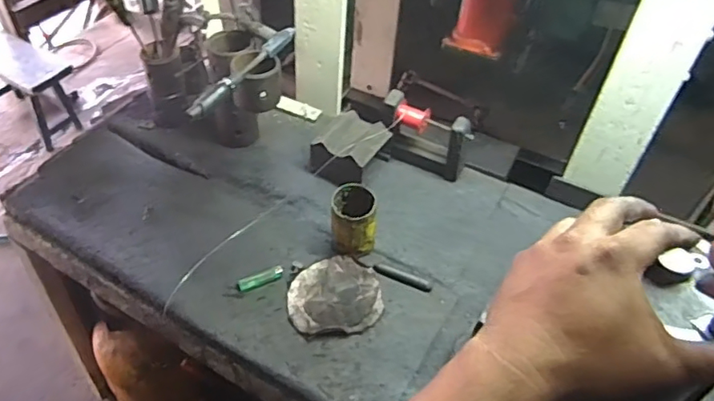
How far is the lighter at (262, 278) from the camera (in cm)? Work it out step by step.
Edge pixels: (235, 289), (283, 271)
Actual size ≈ 8.7 cm
Apparent size = √((283 - 235)² + (289 - 271)²) = 51 px
Focal length ≈ 550 px
Depth = focal length · actual size / apparent size = 550 · 8.7 / 51 = 93.8 cm
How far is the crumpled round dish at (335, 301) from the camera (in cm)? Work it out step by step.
Edge pixels: (286, 300), (383, 300)
Actual size ≈ 16.0 cm
Apparent size = 383 - 286 = 97 px
Depth = focal length · actual size / apparent size = 550 · 16.0 / 97 = 90.7 cm
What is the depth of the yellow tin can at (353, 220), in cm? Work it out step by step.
Edge pixels: (353, 183), (353, 258)
Actual size ≈ 12.9 cm
Apparent size = 258 - 183 = 75 px
Depth = focal length · actual size / apparent size = 550 · 12.9 / 75 = 94.6 cm
